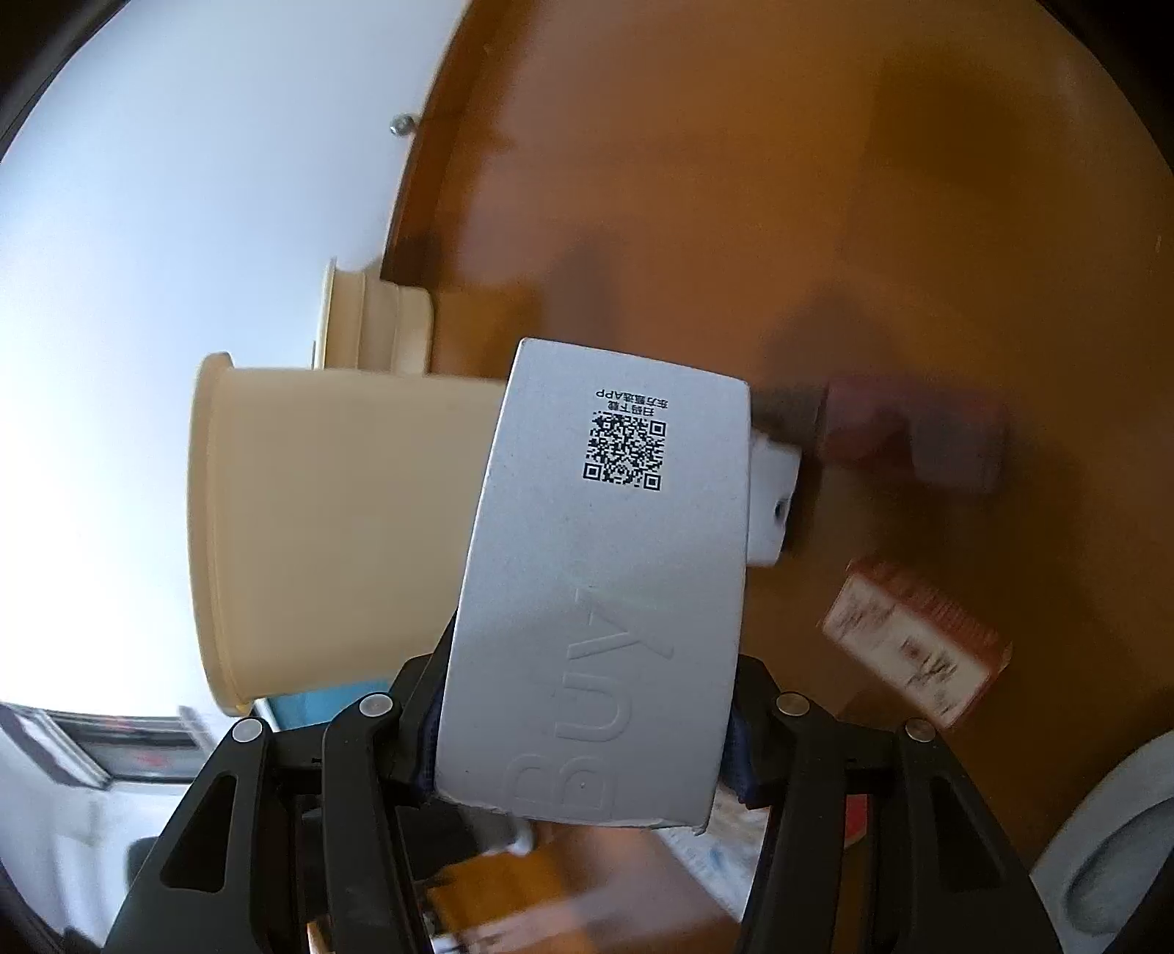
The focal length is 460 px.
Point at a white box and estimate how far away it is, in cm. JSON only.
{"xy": [588, 687], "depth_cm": 7.8}
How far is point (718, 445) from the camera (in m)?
0.099
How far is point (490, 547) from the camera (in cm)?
8.8
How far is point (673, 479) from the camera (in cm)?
9.5
